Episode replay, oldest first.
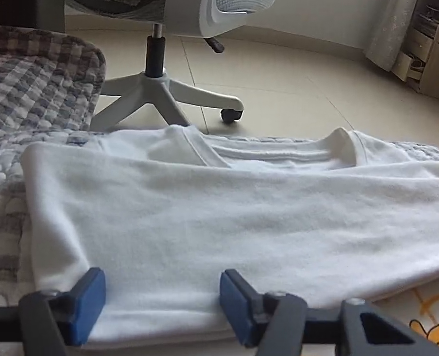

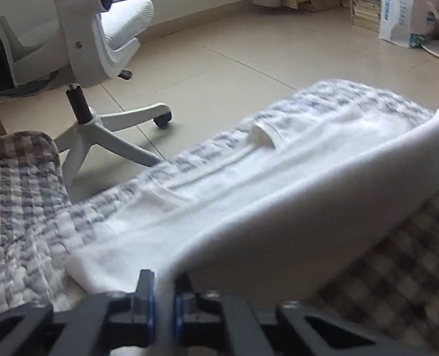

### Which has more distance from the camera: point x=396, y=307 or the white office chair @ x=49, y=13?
The white office chair @ x=49, y=13 is further.

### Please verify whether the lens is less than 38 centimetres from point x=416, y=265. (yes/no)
Yes

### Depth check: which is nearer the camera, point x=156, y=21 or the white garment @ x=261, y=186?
It's the white garment @ x=261, y=186.

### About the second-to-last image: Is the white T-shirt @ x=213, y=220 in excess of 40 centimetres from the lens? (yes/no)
No

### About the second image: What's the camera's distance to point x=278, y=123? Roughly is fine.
Point x=278, y=123 sits about 42 centimetres away.

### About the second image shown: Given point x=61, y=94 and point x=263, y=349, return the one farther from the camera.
My answer is point x=61, y=94.

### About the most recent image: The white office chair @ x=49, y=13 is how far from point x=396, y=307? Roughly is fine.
I get 77 centimetres.

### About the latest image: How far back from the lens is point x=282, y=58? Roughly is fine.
Point x=282, y=58 sits about 162 centimetres away.

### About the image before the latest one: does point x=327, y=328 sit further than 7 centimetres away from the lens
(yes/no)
Yes

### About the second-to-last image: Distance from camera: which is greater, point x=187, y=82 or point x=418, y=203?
Point x=187, y=82, I'd say.

